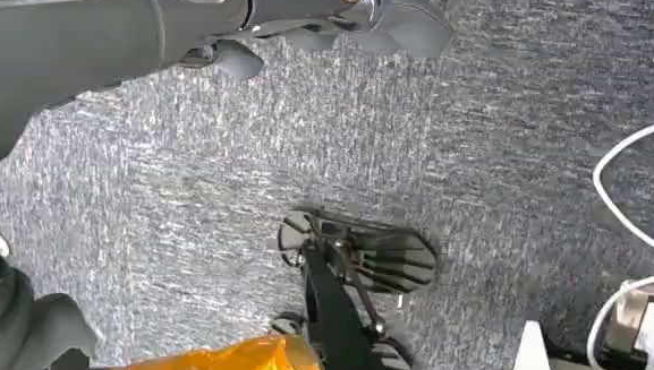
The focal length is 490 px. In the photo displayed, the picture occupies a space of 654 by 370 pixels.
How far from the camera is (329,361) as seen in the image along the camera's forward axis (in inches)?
17.17

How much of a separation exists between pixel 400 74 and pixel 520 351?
42.4 centimetres

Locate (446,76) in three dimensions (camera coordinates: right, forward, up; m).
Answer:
(0.153, 0.621, 0.140)

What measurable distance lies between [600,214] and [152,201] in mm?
675

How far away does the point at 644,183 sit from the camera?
1.927 ft

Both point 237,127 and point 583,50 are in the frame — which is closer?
point 583,50

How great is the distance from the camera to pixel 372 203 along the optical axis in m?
0.701

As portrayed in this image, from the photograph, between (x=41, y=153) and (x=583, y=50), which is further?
(x=41, y=153)

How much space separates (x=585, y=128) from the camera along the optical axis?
589 mm

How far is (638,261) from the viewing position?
614 mm

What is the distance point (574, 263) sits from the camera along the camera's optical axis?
2.097 ft

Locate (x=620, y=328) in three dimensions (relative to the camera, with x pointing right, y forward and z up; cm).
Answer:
(38.3, 64.1, -18.8)

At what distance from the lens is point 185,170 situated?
78.5 cm

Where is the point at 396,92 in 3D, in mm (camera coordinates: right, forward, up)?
(92, 646, 124)

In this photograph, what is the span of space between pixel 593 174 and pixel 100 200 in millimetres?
779

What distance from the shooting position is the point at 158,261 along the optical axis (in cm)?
86.0

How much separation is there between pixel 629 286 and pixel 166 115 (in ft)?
2.296

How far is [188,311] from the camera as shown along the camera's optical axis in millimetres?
873

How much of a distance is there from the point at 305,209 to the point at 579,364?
42.7 cm

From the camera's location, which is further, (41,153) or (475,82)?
(41,153)

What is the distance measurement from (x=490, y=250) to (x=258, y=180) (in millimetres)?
351
